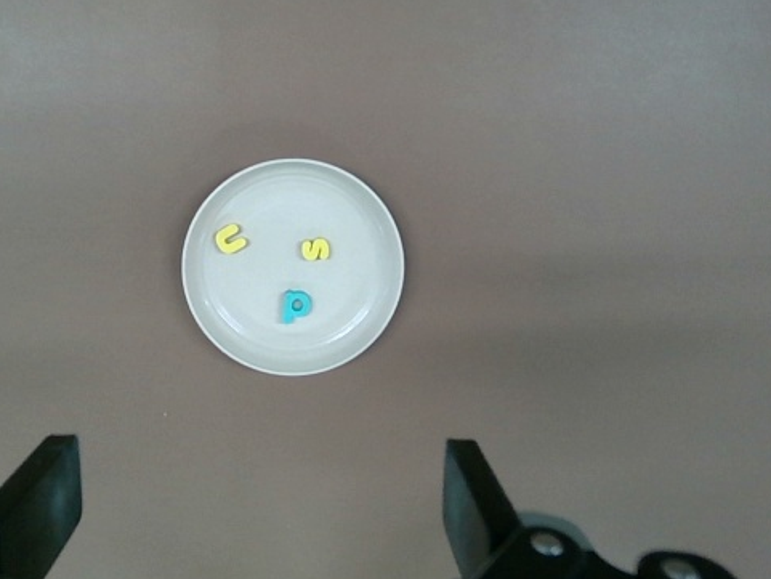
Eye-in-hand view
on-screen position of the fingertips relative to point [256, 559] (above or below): above
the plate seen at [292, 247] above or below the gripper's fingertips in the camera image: above
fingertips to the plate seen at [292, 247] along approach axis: 40.6cm
